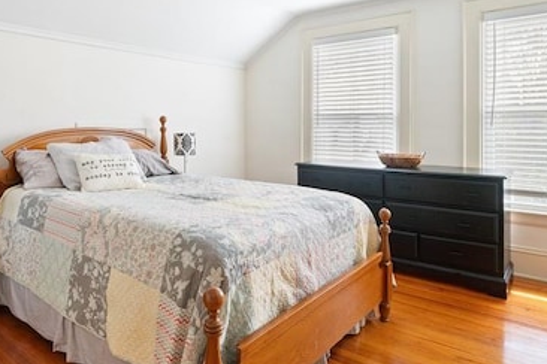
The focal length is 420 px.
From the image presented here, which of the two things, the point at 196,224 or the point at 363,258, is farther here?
the point at 363,258

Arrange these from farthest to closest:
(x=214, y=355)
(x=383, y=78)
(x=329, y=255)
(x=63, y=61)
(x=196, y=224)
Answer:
(x=383, y=78) → (x=63, y=61) → (x=329, y=255) → (x=196, y=224) → (x=214, y=355)

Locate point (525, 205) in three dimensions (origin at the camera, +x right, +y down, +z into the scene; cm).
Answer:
(197, 15, 365)

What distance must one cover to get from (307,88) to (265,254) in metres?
3.16

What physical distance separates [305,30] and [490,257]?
2.78 metres

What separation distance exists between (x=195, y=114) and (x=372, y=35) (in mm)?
1968

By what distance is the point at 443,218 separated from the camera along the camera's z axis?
3.44 meters

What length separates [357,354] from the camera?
2444 millimetres

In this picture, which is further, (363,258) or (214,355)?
(363,258)

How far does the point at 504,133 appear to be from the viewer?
3.66 metres

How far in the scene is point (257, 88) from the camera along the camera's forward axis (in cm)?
501

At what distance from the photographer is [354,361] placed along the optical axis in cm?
237

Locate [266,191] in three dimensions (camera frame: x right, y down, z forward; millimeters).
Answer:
(-56, 49, 2740)

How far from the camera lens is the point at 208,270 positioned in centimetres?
158

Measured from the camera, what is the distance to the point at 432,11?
150 inches

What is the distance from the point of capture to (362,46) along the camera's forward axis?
4.25 m

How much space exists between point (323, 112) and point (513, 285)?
88.2 inches

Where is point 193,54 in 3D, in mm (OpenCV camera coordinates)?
(-854, -1358, 4291)

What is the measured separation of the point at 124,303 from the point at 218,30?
3103mm

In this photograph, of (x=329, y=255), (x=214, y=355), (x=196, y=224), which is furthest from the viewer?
(x=329, y=255)

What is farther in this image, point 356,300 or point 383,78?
point 383,78

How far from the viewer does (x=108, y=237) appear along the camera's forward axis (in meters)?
1.97

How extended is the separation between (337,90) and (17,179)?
3.11 m
